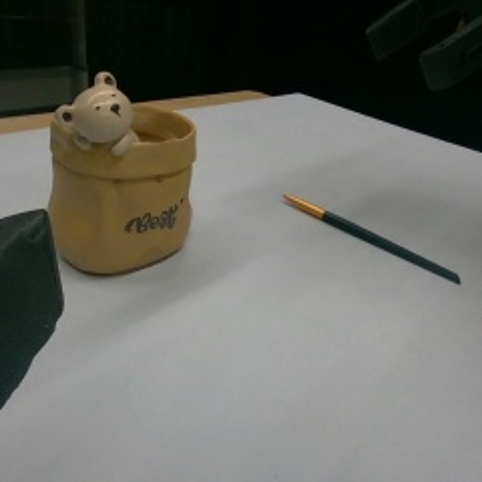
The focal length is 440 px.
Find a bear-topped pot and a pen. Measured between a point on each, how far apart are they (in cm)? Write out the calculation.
Bear-topped pot: pixel (119, 209), depth ~ 22.9 cm
Pen: pixel (330, 217), depth ~ 34.4 cm
Offset across the image ~ 13.4 cm
Depth offset = 34.4 - 22.9 = 11.5 cm
Distance = sqrt(offset across the image**2 + depth offset**2) = sqrt(13.4**2 + 11.5**2) = 17.7 cm
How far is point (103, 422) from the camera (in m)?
0.171
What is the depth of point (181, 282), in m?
0.256
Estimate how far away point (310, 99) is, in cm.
70.4
